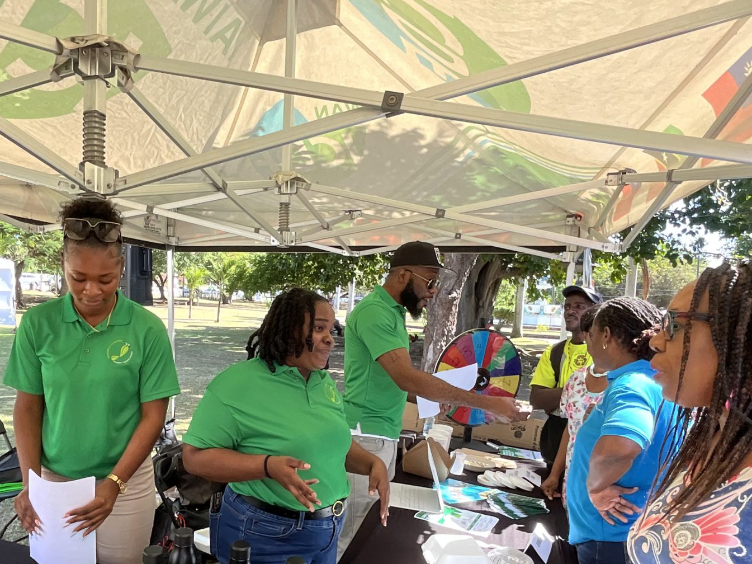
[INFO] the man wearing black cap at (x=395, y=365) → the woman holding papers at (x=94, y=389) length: 104cm
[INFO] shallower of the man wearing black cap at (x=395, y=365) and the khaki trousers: the khaki trousers
